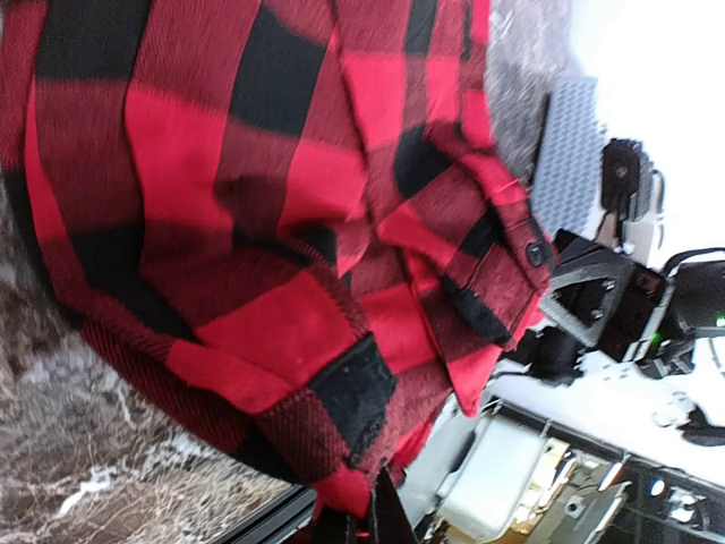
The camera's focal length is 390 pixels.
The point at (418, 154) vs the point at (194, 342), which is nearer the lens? the point at (194, 342)
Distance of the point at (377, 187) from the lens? The depth is 17.3 centimeters.
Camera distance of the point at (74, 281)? 8.4 centimeters, roughly.
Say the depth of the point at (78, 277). Approximately 8.5 centimeters.
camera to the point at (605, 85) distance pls About 40.1 centimeters.
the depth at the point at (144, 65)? Somewhere near 7.8 centimeters.
